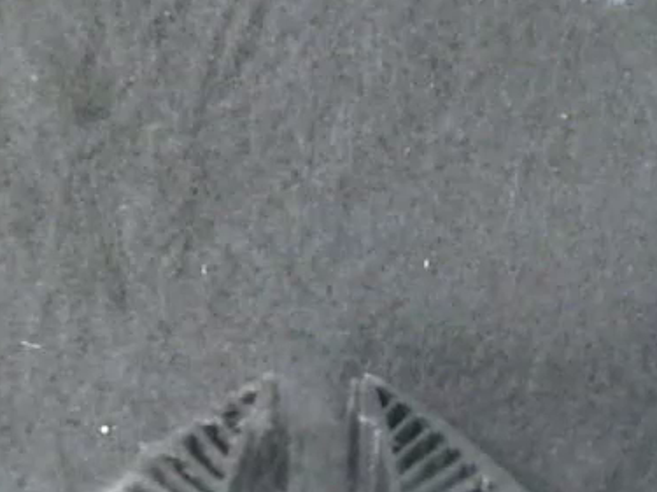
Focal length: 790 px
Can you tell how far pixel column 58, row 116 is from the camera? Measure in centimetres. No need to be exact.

~15 cm

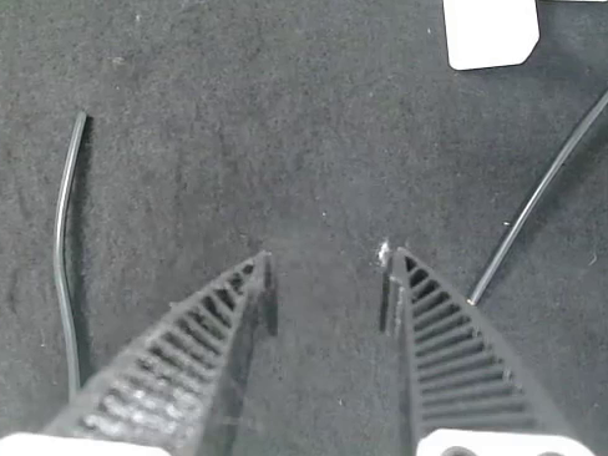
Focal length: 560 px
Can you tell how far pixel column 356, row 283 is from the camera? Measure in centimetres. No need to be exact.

~22 cm

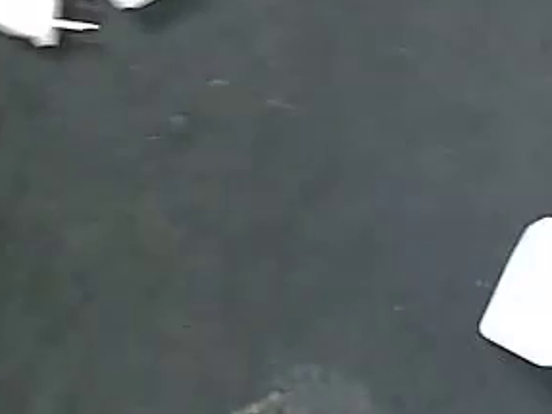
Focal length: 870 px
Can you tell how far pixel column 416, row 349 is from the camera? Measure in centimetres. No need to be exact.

~31 cm

